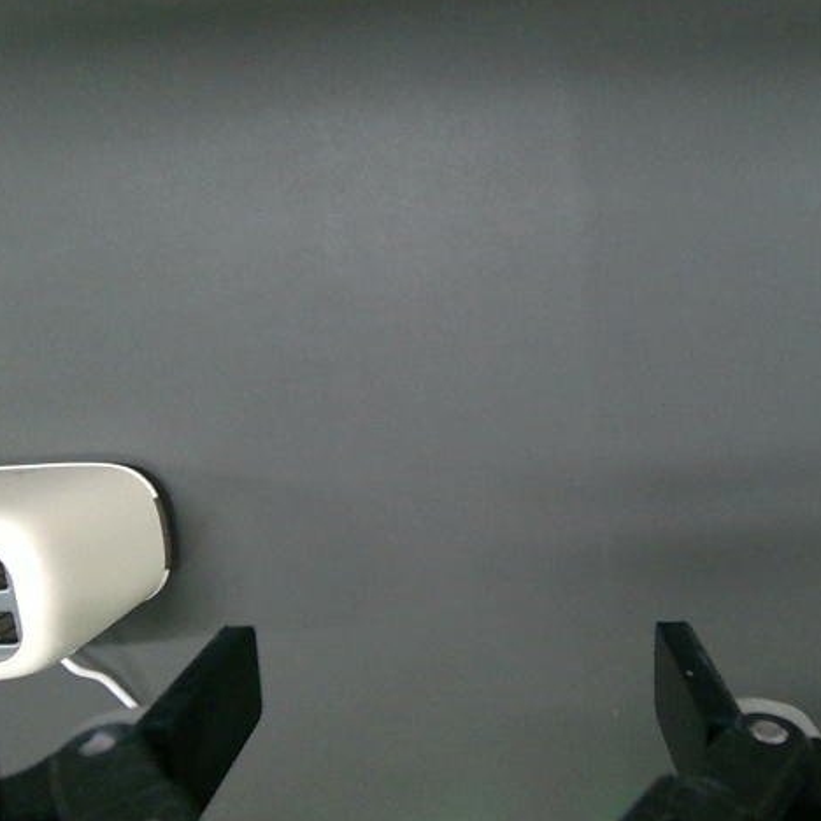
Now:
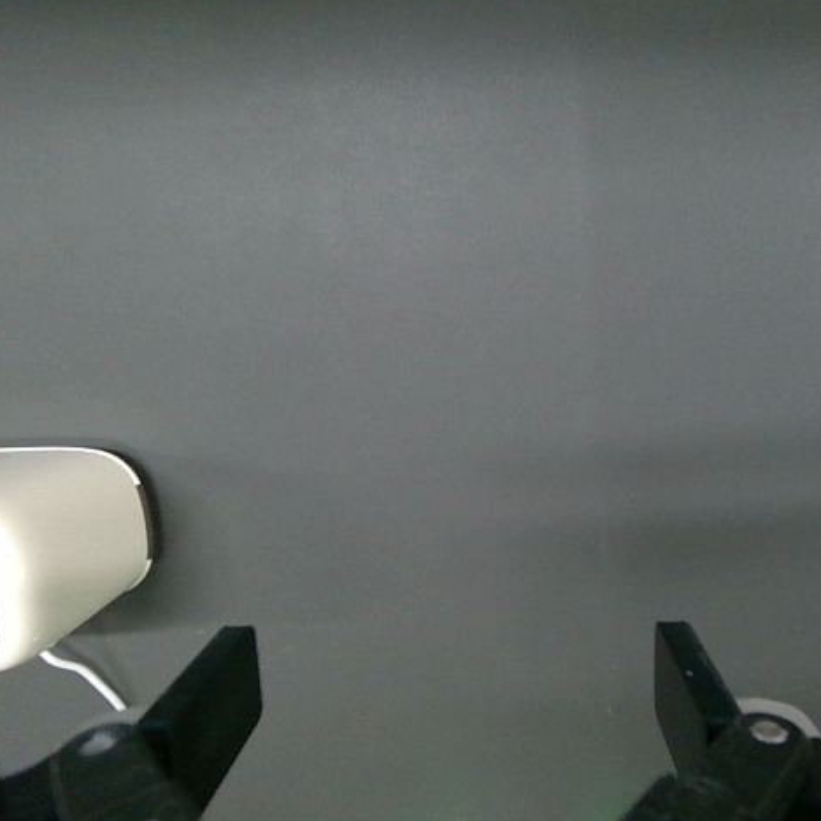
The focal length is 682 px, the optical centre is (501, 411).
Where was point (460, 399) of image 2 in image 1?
[462, 408]
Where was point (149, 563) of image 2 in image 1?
[167, 573]
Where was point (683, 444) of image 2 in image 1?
[680, 448]
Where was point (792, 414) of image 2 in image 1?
[785, 417]
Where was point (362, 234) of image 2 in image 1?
[365, 253]
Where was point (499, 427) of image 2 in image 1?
[500, 435]
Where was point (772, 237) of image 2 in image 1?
[760, 245]
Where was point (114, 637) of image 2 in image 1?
[134, 647]
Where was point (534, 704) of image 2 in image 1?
[541, 707]
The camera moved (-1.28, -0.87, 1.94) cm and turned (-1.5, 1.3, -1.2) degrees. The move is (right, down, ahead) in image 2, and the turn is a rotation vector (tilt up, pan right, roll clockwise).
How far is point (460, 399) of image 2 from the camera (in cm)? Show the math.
Same point in image 1: (462, 408)
Lens distortion: small
Corrected for the turn = (462, 408) rotated by (1.5, -1.3, 1.2) degrees = (447, 389)
Parallax in x = 447 − 460 = -13 px
Pixels from centre = 447 − 501 = -54 px
Depth = (focal length × move right − pixels from centre × move ahead) / parallax = (682 × (-1.28) − (-54) × 1.94) / (-13) = (-872.96 − (-104.76)) / (-13) = -768.2 / (-13) = 59.1 cm
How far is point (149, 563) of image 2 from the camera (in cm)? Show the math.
Same point in image 1: (167, 573)
Lens distortion: small
Corrected for the turn = (167, 573) rotated by (1.5, -1.3, 1.2) degrees = (146, 549)
Parallax in y = 549 − 563 = -14 px
Pixels from centre = 549 − 411 = 138 px
Depth = (focal length × move down − pixels from centre × move ahead) / parallax = (682 × (-0.87) − 138 × 1.94) / (-14) = (-593.34 − 267.72) / (-14) = -861.06 / (-14) = 61.5 cm
